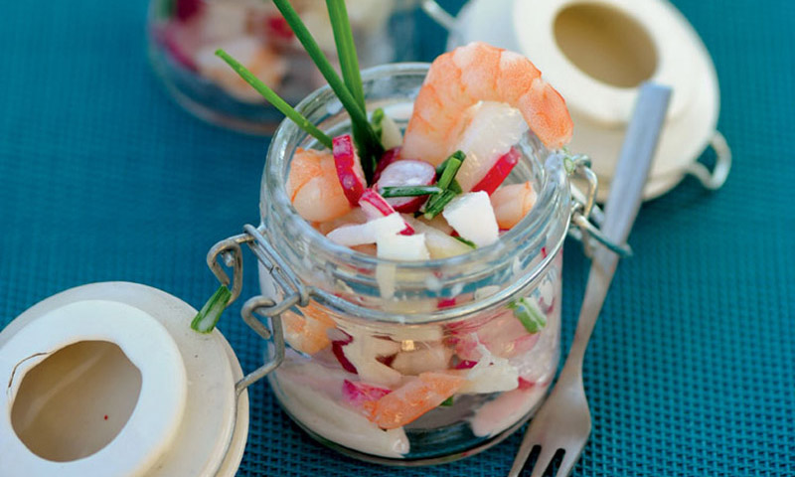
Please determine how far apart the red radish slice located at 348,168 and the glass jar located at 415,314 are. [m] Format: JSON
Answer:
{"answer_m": 0.040}
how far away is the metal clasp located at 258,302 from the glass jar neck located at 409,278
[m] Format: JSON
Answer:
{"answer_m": 0.036}
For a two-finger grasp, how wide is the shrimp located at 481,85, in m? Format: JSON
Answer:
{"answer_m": 0.035}
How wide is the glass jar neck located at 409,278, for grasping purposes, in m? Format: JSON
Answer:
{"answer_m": 0.070}
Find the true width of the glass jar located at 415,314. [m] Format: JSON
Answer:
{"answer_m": 0.075}
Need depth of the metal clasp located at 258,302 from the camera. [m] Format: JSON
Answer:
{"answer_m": 0.336}
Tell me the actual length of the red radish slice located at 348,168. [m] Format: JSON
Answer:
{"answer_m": 0.017}
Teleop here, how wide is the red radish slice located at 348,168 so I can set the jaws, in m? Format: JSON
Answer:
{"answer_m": 0.006}
